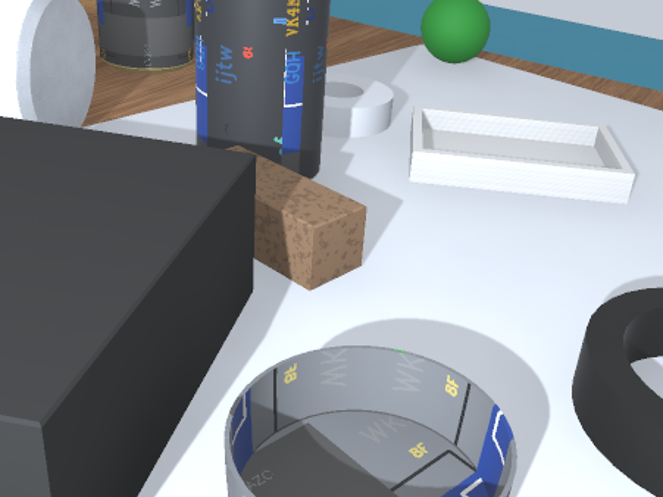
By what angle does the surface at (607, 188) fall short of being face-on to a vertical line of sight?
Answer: Approximately 90°
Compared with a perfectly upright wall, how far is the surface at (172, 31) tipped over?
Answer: Approximately 0°
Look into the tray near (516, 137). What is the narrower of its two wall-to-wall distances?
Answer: Approximately 0.07m
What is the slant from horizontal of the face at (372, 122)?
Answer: Approximately 90°
